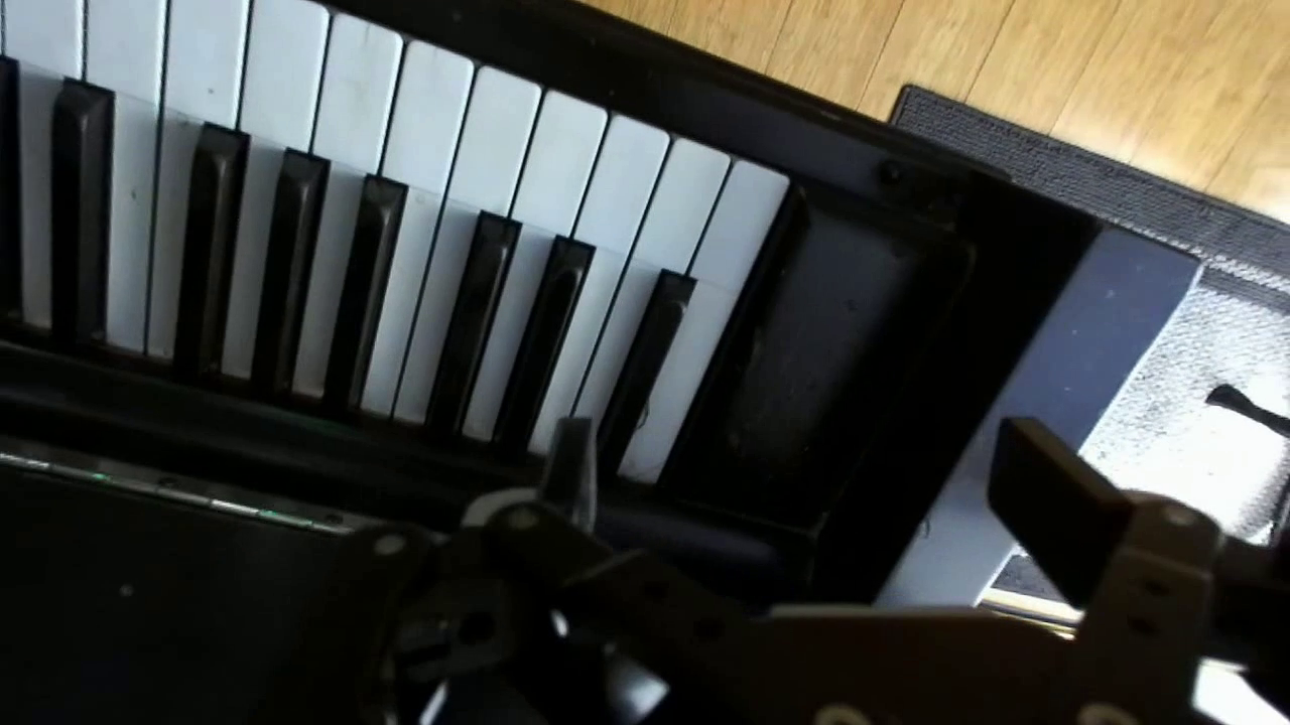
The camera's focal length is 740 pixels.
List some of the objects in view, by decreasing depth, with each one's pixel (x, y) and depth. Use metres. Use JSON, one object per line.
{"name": "dark gray rug", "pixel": [1160, 434], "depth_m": 1.288}
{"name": "black piano", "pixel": [340, 266], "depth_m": 0.278}

